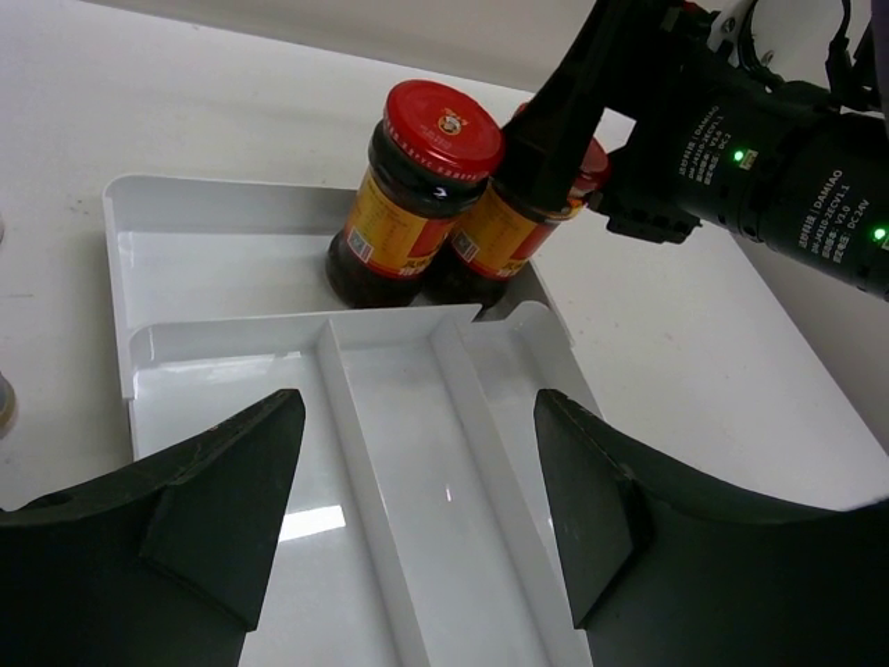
Operator: Forward distance along the approach axis, fingertips to the white divided tray near (418,559)? A rough figure will do.
Robot: approx. 11 millimetres
Operator: What's the z-distance of the jar near (436,145) from the camera? A rough figure will do.
Robot: approx. 259 millimetres
Operator: Is the pointing axis of your fingers within 30 millimetres of the jar near (436,145)?
Robot: yes
